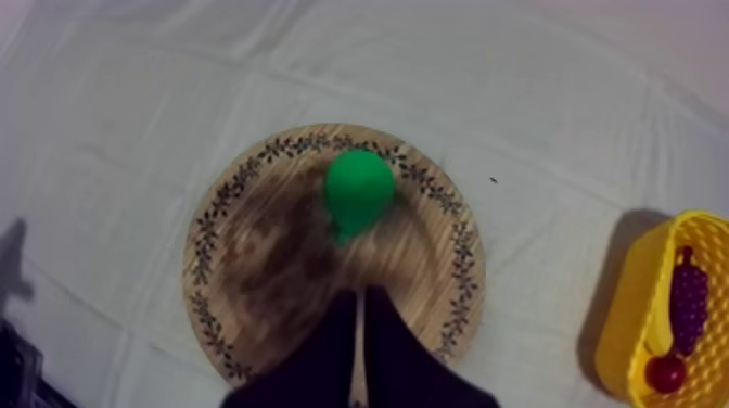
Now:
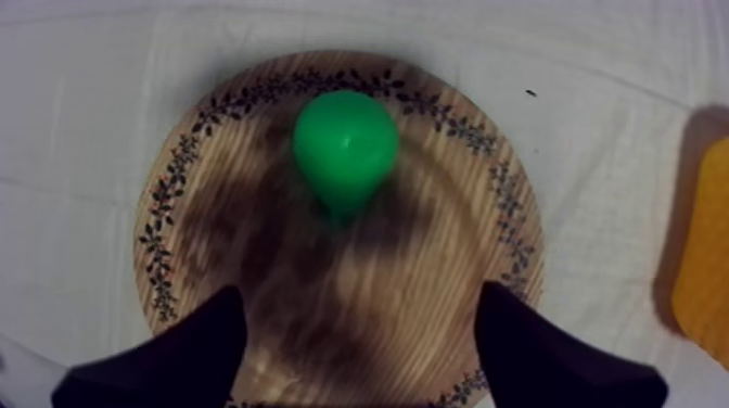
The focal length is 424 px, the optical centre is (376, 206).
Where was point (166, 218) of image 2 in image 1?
[222, 211]
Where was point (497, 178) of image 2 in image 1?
[457, 232]
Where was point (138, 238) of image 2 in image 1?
[196, 219]
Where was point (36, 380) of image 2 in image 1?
[61, 314]
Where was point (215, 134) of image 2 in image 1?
[273, 162]
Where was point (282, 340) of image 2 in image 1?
[282, 320]
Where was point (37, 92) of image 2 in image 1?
[143, 99]
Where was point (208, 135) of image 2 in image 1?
[268, 161]
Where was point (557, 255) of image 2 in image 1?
[497, 299]
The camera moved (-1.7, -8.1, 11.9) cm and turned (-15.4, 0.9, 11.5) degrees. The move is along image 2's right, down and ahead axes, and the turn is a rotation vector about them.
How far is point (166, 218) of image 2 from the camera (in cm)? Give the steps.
In image 1: (222, 211)
Lens distortion: too large to triangulate
Depth: about 28.4 cm
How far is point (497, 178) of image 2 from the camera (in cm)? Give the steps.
In image 1: (457, 232)
Lens distortion: small
Without the rotation = (457, 232) rotated by (15.4, -0.9, -11.5) degrees = (444, 101)
Disparity in y = 101 - 178 = -77 px
Pixels from centre = 101 - 206 = -105 px
Depth = (focal length * move down - pixels from centre * move ahead) / disparity = (424 * (-8.1) - (-105) * 11.9) / (-77) = (-3434.4 - (-1249.5)) / (-77) = -2184.9 / (-77) = 28.4 cm
